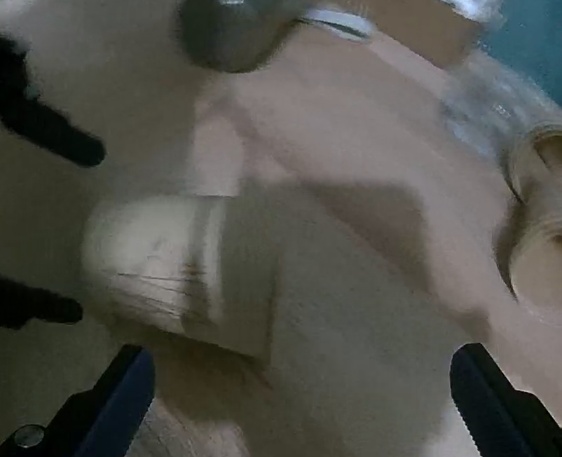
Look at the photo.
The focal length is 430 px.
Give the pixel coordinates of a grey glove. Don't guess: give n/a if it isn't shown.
n/a
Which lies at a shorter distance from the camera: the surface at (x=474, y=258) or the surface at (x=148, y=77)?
The surface at (x=474, y=258).
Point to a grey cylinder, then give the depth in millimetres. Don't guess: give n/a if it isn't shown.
(x=239, y=10), 264mm
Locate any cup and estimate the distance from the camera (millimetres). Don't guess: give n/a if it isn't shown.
(x=176, y=262), 143mm
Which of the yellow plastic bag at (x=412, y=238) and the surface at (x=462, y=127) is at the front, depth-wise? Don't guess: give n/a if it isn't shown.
n/a
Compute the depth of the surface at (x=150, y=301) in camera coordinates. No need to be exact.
Roughly 146mm.
